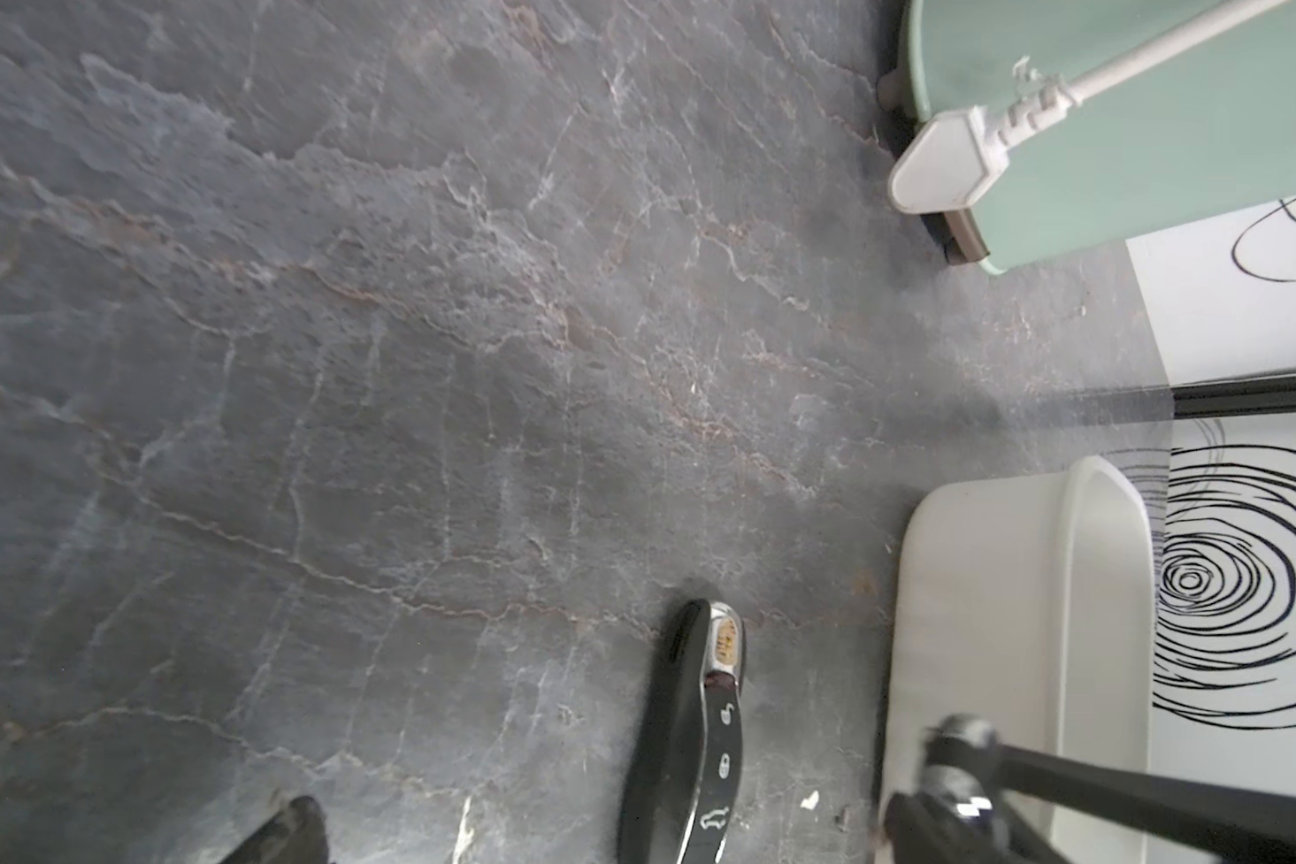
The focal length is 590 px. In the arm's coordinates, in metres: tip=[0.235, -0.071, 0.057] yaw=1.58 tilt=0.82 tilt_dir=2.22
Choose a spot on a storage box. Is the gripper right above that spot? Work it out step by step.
Storage box: at (977, 610)
Spot straight below the gripper: (459, 721)
Gap right in the picture ≈ 0.194 m
Gap up in the picture ≈ 0.003 m
Picture right, in the arm's axes = (cos(yaw), sin(yaw)) = (cos(1.58), sin(1.58)) = (-0.009, 1.000)
Picture up, in the arm's axes = (-sin(yaw), cos(yaw)) = (-1.000, -0.009)
Move = gap right * picture right + gap up * picture up = 0.194 * (-0.009, 1.000) + 0.003 * (-1.000, -0.009) = (-0.005, 0.194) m
New position = tip + move = (0.235, -0.071) + (-0.005, 0.194) = (0.230, 0.123) m
Length of the move = sqrt((-0.005)^2 + 0.194^2) = 0.194 m
Lined up (within 0.02 m)? 0.194 >= 0.02, so no
